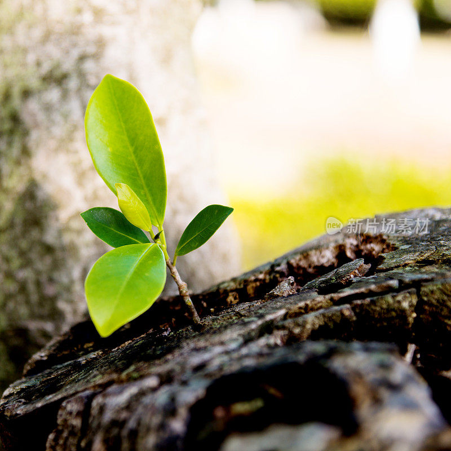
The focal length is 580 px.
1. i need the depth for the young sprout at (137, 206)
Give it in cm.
24 centimeters
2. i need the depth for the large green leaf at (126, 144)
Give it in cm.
25 centimeters
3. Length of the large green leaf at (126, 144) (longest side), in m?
0.07 meters
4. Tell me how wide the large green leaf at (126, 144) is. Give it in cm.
3 centimeters
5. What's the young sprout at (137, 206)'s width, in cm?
6 centimeters
